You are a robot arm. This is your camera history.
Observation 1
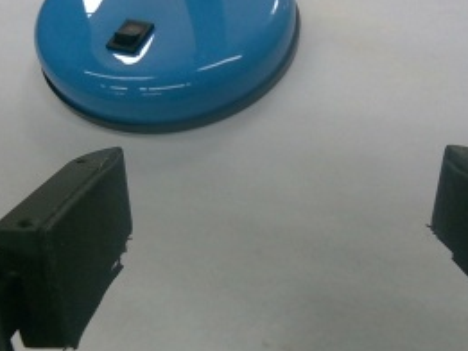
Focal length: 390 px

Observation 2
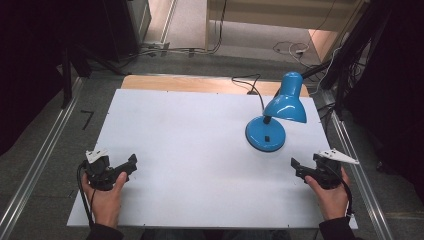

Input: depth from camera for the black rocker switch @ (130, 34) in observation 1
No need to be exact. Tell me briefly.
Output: Its depth is about 7 inches.
